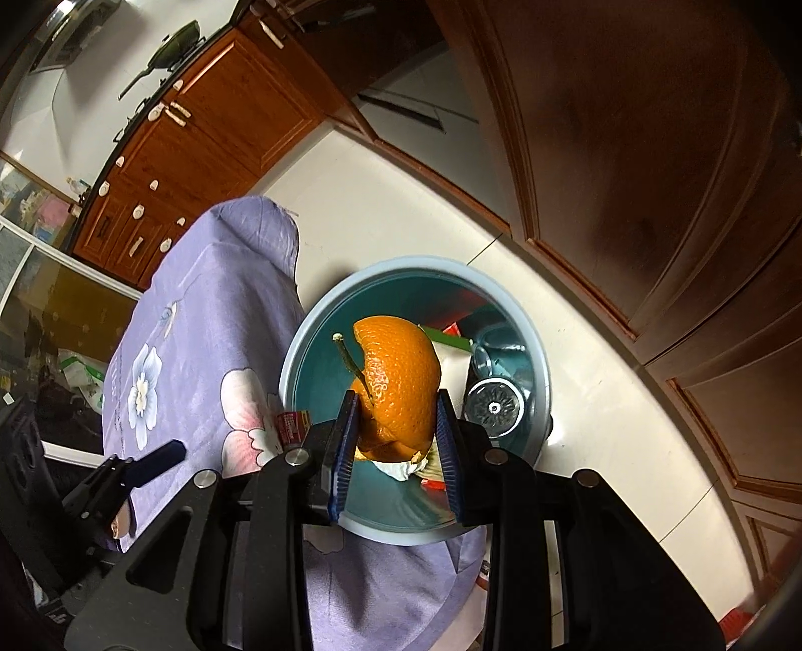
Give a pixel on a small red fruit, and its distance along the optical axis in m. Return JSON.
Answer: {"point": null, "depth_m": null}
